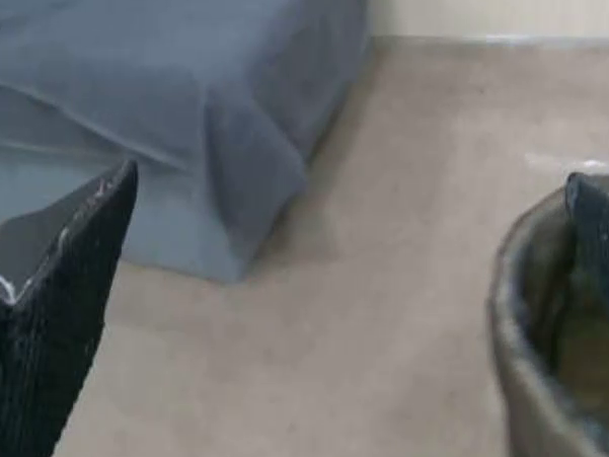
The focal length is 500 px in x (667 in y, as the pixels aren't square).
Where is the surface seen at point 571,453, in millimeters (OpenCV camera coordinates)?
(148, 93, 284)

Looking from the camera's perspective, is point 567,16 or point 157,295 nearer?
point 157,295

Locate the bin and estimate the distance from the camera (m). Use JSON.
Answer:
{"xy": [531, 387], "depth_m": 0.307}

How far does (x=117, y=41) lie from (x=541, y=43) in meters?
0.96

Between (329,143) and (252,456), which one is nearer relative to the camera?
(252,456)

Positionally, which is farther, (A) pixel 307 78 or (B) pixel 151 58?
(A) pixel 307 78

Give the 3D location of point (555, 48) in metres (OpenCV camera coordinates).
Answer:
(0.579, -0.312, 1.139)

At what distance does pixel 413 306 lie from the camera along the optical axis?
0.72 meters

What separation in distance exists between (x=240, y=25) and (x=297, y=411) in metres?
0.40

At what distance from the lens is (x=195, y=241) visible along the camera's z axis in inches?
30.35

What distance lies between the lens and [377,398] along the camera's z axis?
0.63 meters

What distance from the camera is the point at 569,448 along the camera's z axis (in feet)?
0.93

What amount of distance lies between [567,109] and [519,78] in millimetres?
133

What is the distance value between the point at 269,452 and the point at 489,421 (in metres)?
0.26

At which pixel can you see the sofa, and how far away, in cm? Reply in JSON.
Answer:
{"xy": [109, 53], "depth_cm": 67.6}

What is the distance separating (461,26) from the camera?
4.000 feet

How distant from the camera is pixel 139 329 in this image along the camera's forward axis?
2.504ft

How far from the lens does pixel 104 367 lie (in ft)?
2.38

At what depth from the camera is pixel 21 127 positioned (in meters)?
0.77
